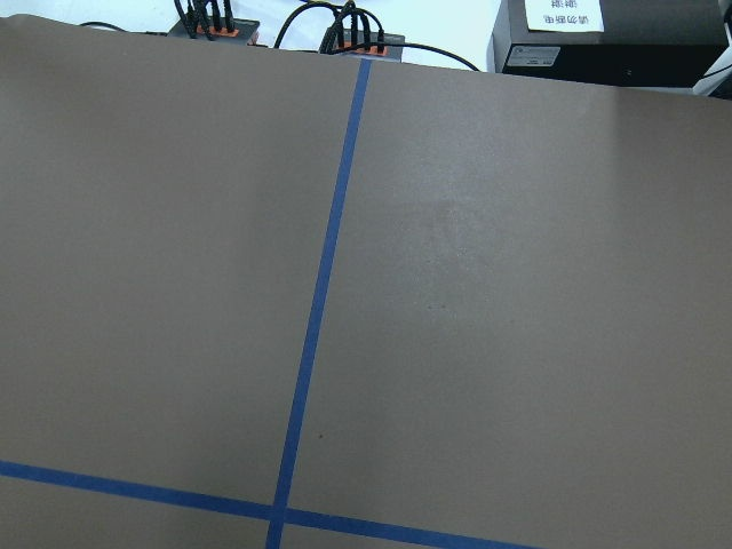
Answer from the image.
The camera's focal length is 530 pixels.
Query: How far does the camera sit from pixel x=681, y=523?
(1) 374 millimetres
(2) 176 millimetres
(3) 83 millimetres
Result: 1
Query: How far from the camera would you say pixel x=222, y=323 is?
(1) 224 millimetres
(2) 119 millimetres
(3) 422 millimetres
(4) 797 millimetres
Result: 3
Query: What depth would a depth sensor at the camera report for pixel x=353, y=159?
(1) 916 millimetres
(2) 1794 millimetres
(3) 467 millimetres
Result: 3
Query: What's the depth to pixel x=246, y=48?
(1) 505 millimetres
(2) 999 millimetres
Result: 1
